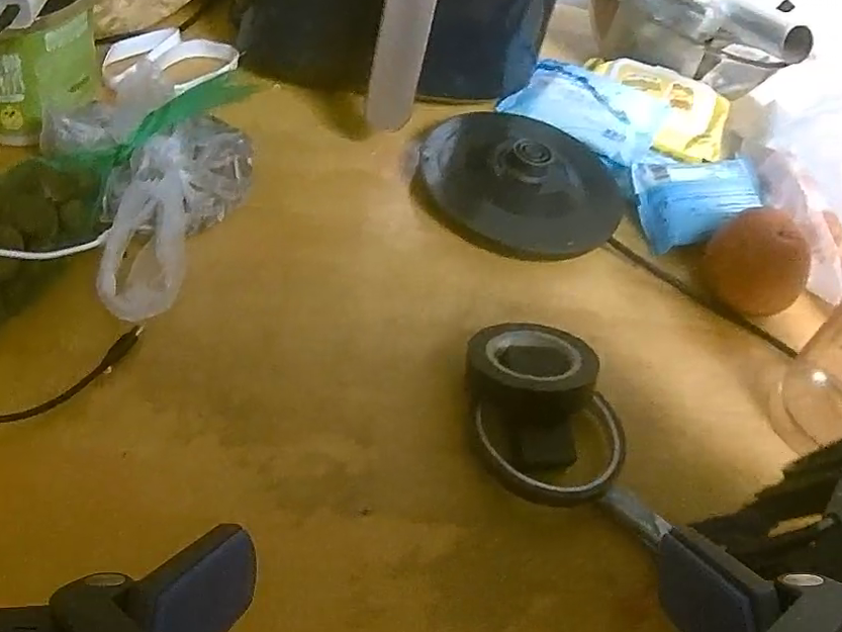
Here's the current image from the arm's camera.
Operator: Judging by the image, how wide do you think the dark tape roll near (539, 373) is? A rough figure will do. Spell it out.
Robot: Three inches.
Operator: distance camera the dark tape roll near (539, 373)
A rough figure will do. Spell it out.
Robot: Sixteen inches.
